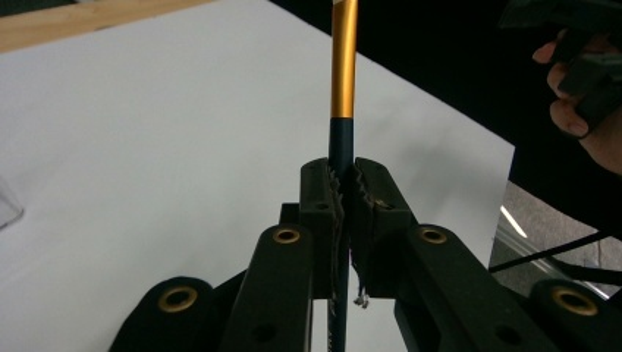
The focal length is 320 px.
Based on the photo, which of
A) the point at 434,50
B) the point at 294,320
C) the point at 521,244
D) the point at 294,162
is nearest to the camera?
the point at 294,320

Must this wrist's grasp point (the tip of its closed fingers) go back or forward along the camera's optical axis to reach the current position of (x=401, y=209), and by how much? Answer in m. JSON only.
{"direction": "back", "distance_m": 0.038}

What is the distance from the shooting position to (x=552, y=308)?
0.05 meters

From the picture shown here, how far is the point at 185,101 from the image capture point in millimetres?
338

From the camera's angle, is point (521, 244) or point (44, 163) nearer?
point (44, 163)

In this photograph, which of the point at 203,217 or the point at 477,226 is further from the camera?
the point at 477,226

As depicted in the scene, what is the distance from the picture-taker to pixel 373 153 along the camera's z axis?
367 millimetres

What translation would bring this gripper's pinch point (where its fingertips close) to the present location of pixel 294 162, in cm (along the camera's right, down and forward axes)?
(-2.7, -2.2, 21.1)

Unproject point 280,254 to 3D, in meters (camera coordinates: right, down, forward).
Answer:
(-0.006, 0.016, 0.065)

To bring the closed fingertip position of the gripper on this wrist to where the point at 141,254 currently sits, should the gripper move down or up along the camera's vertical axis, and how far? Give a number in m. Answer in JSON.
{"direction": "down", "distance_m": 0.048}

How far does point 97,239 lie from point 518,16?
0.36 metres

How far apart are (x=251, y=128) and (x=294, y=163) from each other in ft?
0.20

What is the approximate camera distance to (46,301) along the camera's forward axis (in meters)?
0.19

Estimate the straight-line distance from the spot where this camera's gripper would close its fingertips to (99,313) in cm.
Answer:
18.2

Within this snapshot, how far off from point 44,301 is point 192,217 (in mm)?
102

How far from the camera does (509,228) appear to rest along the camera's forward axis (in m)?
1.29

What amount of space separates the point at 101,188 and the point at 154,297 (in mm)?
238

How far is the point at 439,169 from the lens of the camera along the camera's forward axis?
1.252 feet

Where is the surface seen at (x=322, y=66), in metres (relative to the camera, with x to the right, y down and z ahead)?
(0.016, -0.158, 0.458)

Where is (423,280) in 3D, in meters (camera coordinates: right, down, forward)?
(0.022, 0.020, 0.062)

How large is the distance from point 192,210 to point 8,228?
118 mm

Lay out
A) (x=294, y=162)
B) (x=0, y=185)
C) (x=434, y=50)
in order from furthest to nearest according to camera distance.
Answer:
(x=434, y=50), (x=294, y=162), (x=0, y=185)

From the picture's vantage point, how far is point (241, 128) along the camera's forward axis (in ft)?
1.10

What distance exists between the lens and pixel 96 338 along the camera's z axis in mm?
189

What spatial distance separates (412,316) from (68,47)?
1.408 feet

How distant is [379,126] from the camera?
15.86 inches

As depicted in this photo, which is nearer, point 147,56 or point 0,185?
point 0,185
